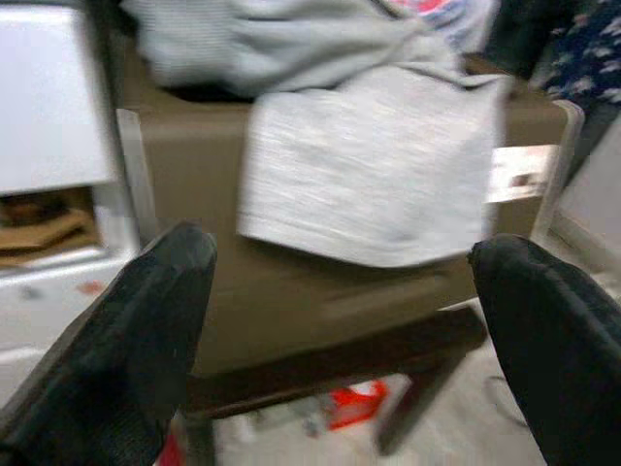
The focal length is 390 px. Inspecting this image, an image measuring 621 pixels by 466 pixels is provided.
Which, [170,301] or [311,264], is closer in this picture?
[170,301]

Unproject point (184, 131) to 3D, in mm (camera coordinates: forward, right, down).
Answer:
(225, -71, -57)

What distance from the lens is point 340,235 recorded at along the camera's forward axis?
24.5 centimetres

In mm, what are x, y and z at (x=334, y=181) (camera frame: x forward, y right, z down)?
(244, 16, -31)

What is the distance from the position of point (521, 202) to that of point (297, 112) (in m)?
0.227

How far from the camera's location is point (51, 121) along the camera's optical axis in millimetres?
318

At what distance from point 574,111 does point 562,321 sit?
0.365 meters

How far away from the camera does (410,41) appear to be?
0.901 feet

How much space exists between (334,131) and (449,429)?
84.8 cm

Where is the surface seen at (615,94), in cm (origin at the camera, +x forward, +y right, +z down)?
(99.0, 77.4, -34.7)

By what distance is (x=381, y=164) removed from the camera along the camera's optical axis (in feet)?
0.818

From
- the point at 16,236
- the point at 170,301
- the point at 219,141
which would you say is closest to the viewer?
the point at 170,301

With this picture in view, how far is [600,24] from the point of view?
0.818m

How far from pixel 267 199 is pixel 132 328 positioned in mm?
183

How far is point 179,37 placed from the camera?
229 millimetres

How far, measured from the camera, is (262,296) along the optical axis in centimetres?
27.9

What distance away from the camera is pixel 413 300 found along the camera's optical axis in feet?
1.137

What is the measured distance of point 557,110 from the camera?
0.335 meters

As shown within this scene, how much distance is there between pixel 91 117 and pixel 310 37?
0.674ft

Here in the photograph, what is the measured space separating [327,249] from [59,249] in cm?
34.9

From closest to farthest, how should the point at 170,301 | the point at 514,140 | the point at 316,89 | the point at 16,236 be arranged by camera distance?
the point at 170,301, the point at 316,89, the point at 514,140, the point at 16,236

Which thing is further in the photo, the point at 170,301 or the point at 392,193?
the point at 392,193

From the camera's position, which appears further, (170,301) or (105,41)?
(105,41)
